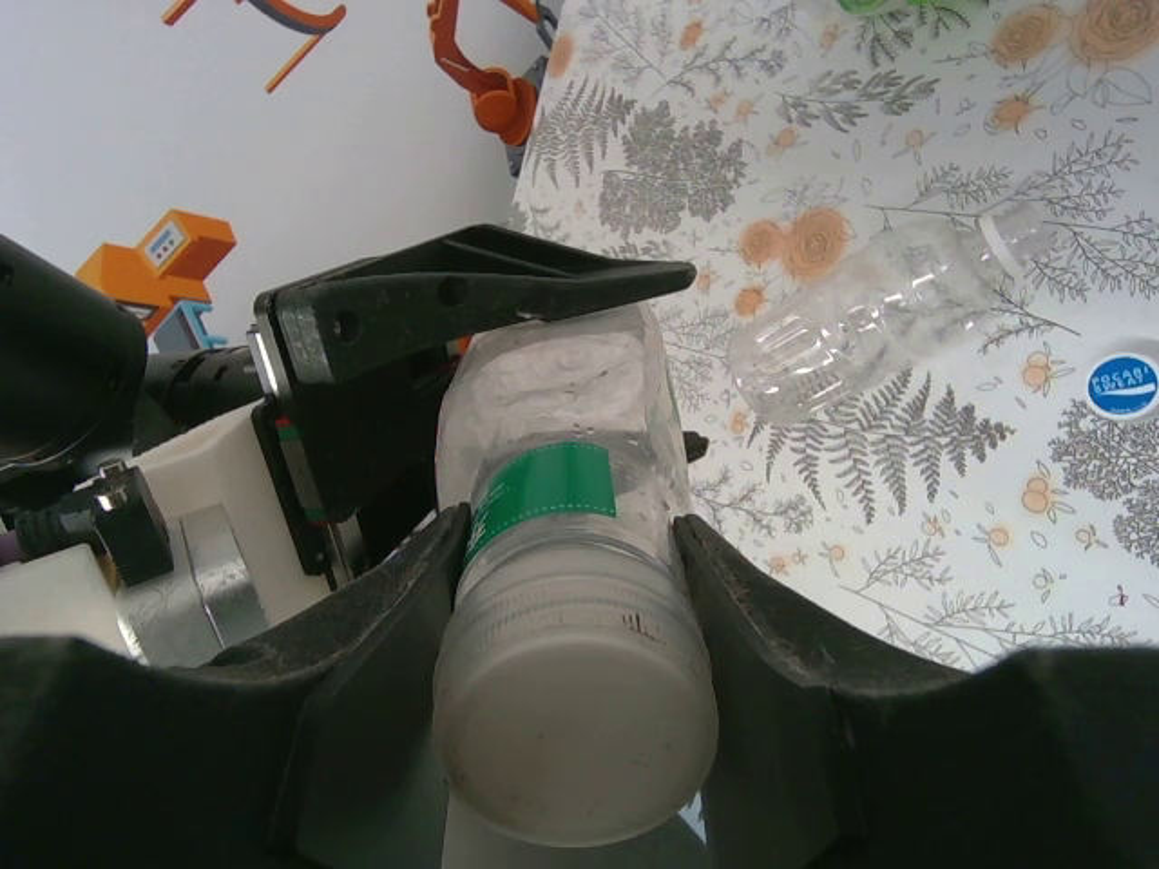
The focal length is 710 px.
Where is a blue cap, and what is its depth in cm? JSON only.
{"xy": [1123, 375], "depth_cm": 29.9}
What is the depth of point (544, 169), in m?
0.677
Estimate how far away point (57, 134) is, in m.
0.545
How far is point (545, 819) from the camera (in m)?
0.101
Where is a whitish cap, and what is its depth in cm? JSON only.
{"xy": [571, 697], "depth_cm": 9.5}
